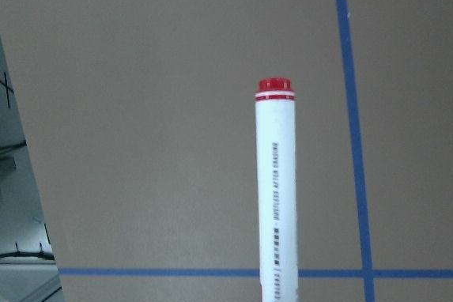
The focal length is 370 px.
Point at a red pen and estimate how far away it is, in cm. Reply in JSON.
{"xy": [277, 195], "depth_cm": 12.2}
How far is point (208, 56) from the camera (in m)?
0.388
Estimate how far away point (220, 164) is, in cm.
41.0
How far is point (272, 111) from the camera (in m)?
0.121
